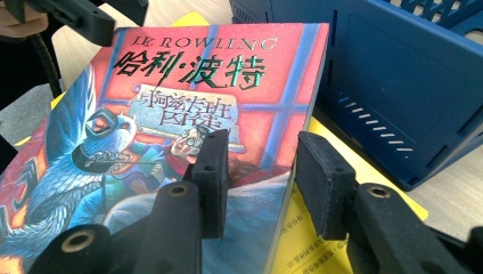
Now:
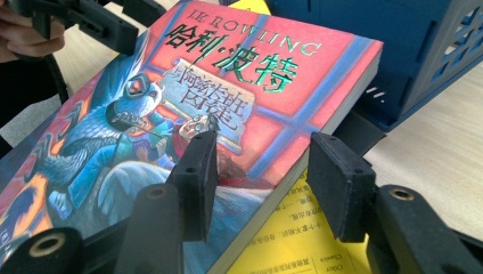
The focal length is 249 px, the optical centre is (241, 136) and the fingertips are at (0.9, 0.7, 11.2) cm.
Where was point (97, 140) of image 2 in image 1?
[74, 192]
